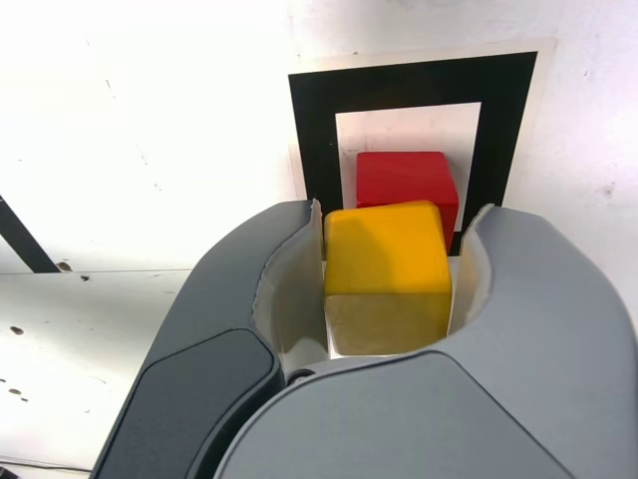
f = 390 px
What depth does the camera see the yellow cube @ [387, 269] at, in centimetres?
Around 11.8 cm.
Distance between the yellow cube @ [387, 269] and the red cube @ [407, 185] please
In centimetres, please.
Around 5.2 cm.
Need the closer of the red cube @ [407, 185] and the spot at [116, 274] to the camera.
The red cube @ [407, 185].
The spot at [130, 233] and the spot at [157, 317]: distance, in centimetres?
Around 7.9 cm.
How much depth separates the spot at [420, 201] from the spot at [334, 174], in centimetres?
Around 4.4 cm.
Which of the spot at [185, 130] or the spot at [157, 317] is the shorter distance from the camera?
The spot at [185, 130].
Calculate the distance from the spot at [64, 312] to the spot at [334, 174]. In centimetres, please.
Around 22.9 cm.
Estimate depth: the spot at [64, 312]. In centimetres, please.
Around 28.0 cm.
